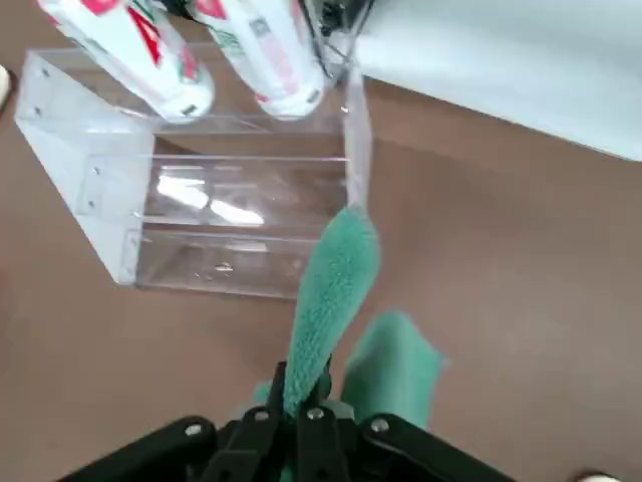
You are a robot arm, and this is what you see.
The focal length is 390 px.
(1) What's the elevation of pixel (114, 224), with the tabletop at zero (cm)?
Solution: Pixel (114, 224) is 5.9 centimeters above the tabletop.
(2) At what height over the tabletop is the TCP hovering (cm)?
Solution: The tool tip's height over the tabletop is 36.4 centimeters.
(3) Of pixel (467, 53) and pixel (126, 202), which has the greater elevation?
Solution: The one that's higher is pixel (126, 202).
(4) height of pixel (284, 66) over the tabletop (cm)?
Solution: Relative to the tabletop, the height of pixel (284, 66) is 26.5 centimeters.
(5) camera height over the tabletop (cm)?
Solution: The lens's height over the tabletop is 52.2 centimeters.
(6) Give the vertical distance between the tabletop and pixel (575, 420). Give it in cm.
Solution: Measured up from the tabletop, pixel (575, 420) is at 0.0 centimeters.
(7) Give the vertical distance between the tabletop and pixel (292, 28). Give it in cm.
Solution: Pixel (292, 28) is 28.8 centimeters above the tabletop.
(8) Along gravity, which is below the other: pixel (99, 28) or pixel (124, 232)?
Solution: Of pixel (99, 28) and pixel (124, 232), pixel (124, 232) is lower.
